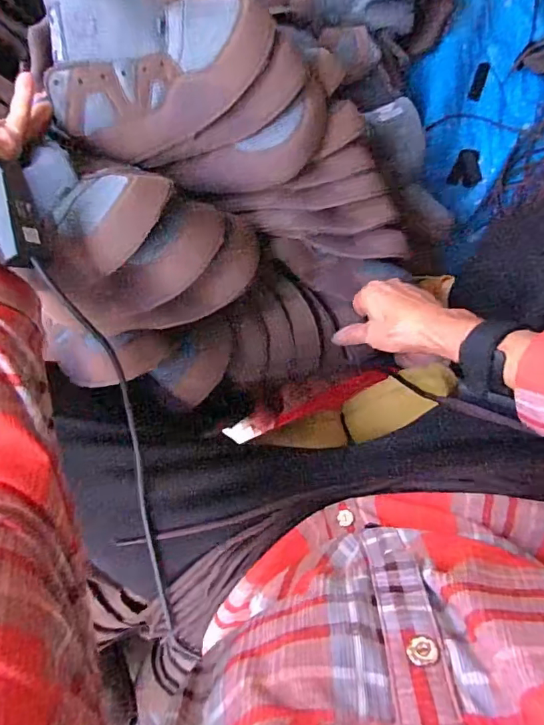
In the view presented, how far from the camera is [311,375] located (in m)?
0.485

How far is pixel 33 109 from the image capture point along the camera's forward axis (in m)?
0.406

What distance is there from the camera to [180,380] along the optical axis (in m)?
0.440

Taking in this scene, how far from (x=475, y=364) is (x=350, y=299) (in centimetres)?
16.7

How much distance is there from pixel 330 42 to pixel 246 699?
66.7cm

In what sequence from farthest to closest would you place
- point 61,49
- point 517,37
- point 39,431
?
point 517,37 → point 61,49 → point 39,431

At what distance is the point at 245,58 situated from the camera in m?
0.385

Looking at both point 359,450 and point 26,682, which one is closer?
point 26,682

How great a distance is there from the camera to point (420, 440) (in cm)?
45.6

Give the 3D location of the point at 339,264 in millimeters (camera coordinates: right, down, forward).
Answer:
(69, -99, 487)

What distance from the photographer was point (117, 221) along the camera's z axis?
1.159 feet

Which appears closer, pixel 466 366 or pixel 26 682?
pixel 26 682

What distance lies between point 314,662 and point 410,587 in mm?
63

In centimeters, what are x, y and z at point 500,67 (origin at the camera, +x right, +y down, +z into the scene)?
(34.9, -45.1, 73.3)

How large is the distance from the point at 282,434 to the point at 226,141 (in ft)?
0.904

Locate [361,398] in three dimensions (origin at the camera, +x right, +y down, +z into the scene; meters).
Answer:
(0.100, 0.041, 0.536)

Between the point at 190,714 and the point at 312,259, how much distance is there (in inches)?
15.02

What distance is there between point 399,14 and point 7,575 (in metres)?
0.769

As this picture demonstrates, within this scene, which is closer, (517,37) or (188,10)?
(188,10)

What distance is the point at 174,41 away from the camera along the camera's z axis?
0.396 meters

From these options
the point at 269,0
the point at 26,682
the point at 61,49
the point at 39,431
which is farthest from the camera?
the point at 269,0

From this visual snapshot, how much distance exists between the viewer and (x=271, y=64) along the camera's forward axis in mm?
396

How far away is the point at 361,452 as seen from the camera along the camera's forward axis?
1.547ft
